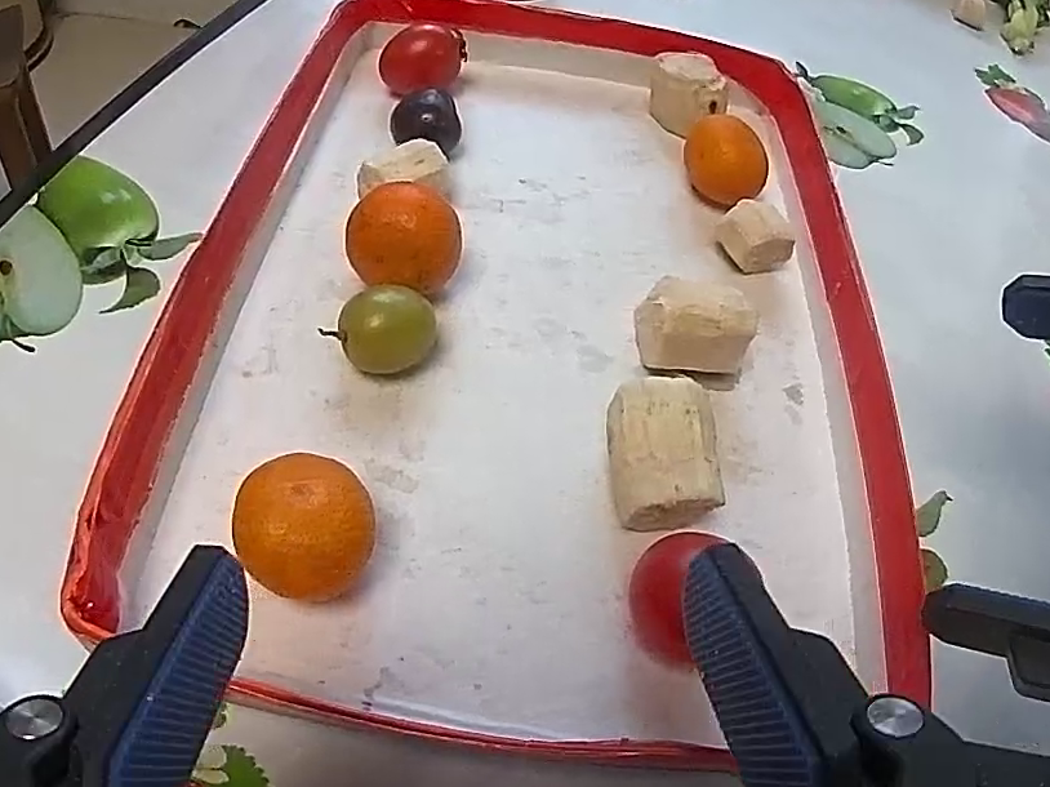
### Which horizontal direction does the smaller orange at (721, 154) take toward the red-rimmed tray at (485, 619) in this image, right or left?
left

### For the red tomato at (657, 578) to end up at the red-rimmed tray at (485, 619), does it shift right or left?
left

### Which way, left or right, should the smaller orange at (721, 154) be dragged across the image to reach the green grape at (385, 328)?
left

